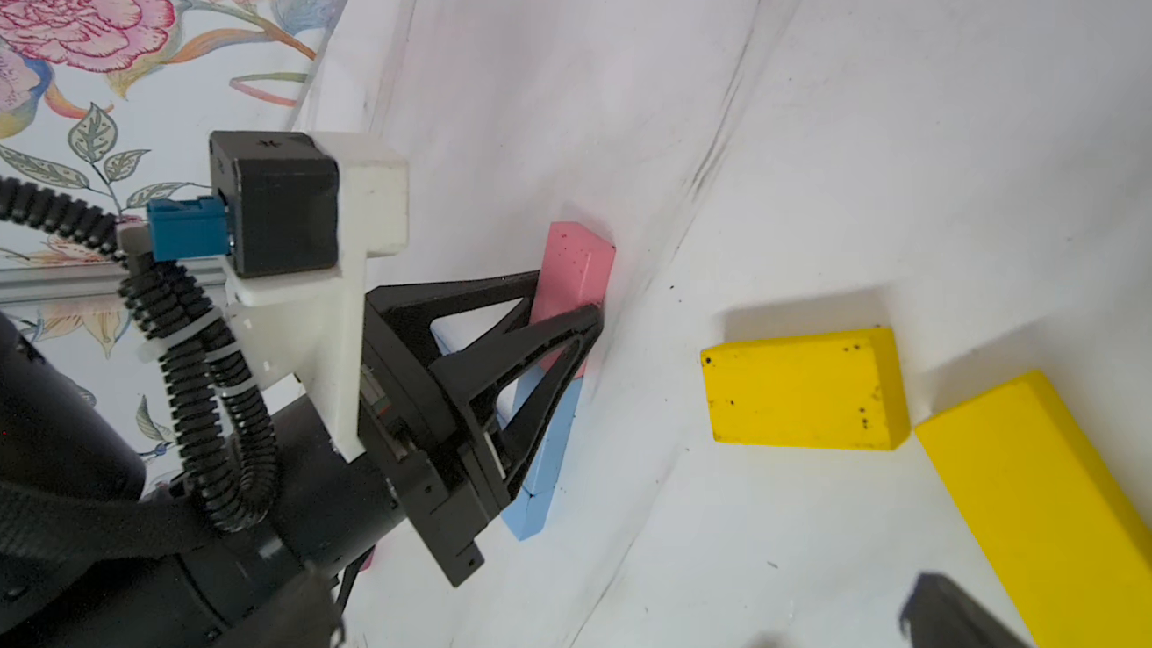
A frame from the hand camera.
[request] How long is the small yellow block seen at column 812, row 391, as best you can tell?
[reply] Around 6.1 centimetres
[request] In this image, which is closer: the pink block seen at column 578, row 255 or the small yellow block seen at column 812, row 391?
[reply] The small yellow block
